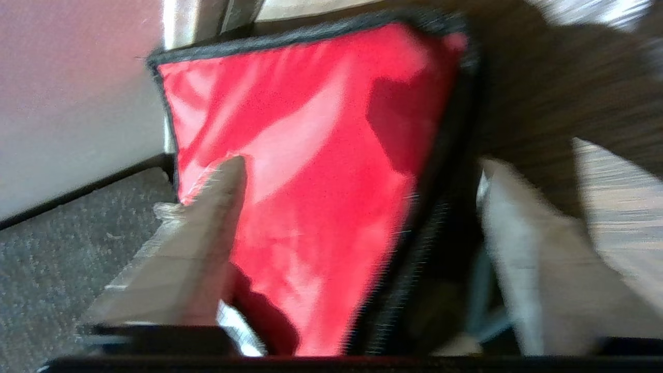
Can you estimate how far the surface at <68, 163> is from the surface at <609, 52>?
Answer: About 22.2 in.
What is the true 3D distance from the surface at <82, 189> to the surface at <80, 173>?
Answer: About 3.8 in.
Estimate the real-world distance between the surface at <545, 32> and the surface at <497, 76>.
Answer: About 1.0 in.
